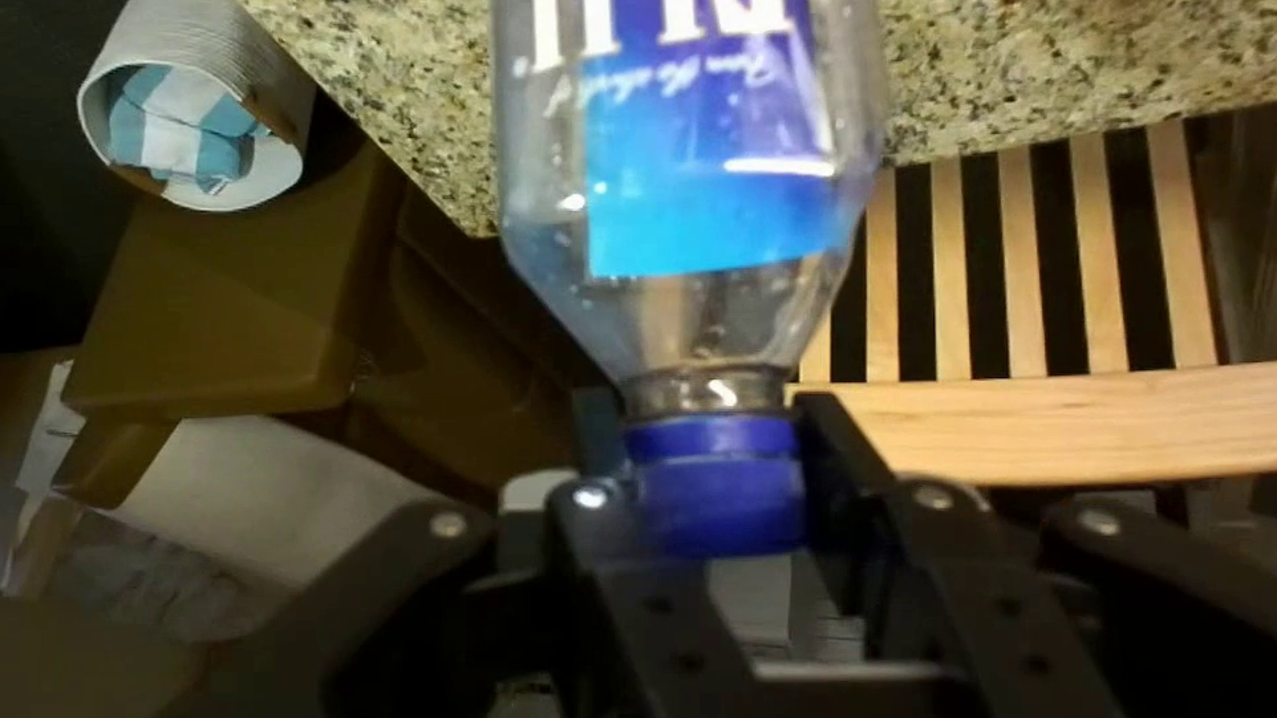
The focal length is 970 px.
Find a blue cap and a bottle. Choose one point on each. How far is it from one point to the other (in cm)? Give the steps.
Blue cap: pixel (721, 491), depth ≈ 15.3 cm
Bottle: pixel (685, 7), depth ≈ 15.7 cm
Gap across the image ≈ 7.8 cm
Depth gap = 15.7 − 15.3 = 0.4 cm
Total distance = √(gap across the image² + depth gap²) = √(7.8² + 0.4²) = 7.8 cm
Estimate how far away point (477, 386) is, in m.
2.08
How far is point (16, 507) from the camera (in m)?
2.41
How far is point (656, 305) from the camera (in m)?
0.16
